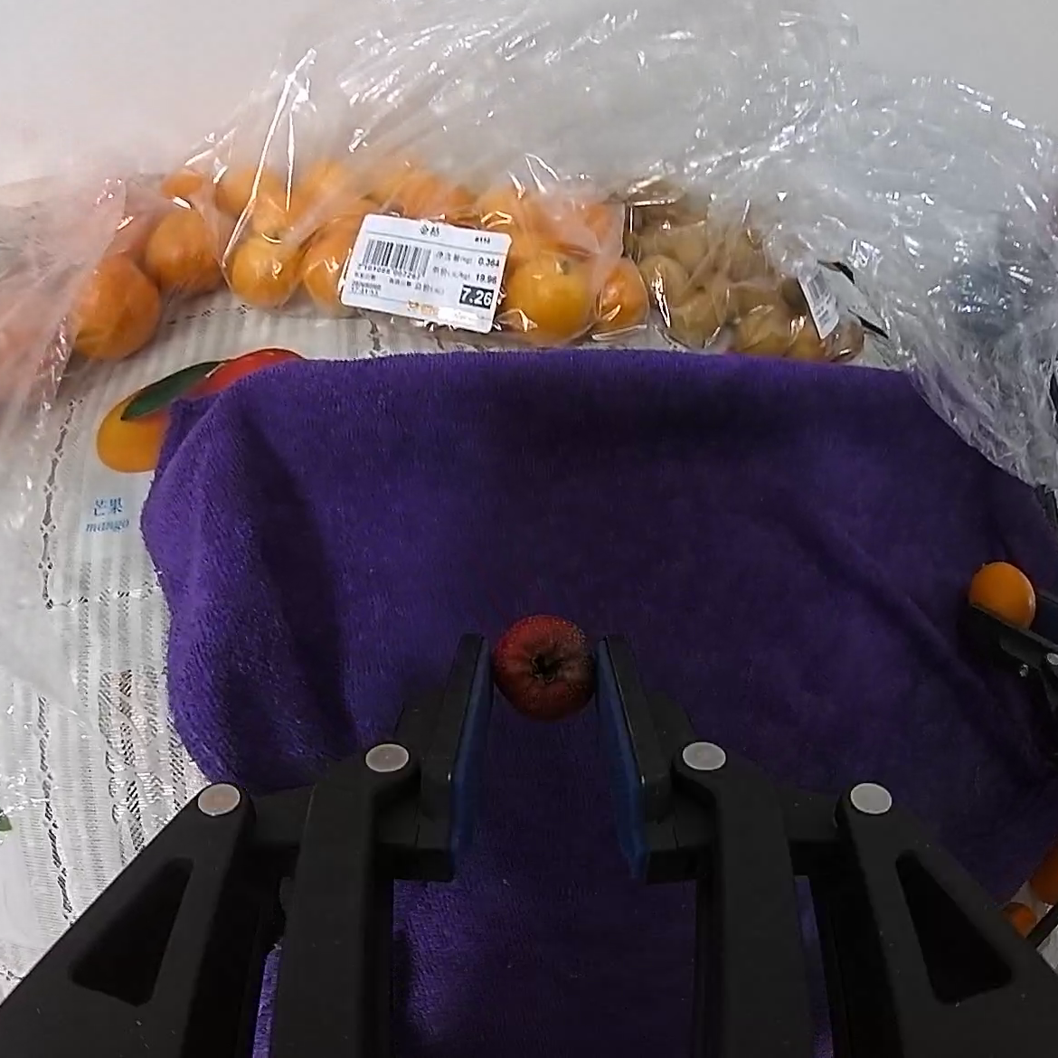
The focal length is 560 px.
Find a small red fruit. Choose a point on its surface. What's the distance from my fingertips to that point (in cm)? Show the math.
Where the fingertips would meet: at (541, 655), depth ~ 13.1 cm
Small red fruit: at (544, 665), depth ~ 11.6 cm
Ahead = object depth - fingertip depth = 11.6 - 13.1 = -1.5 cm
Right of the fingertips ~ 0.1 cm
Down from the fingertips ~ -0.1 cm
Total distance = sqrt(ahead**2 + right**2 + down**2) = sqrt((-1.5)**2 + 0.1**2 + (-0.1)**2) = 1.5 cm
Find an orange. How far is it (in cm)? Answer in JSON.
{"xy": [1001, 590], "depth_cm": 16.3}
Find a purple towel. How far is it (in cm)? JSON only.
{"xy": [642, 498], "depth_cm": 17.8}
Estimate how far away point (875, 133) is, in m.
0.174
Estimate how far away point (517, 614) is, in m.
0.151
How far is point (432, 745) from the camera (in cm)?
8.1
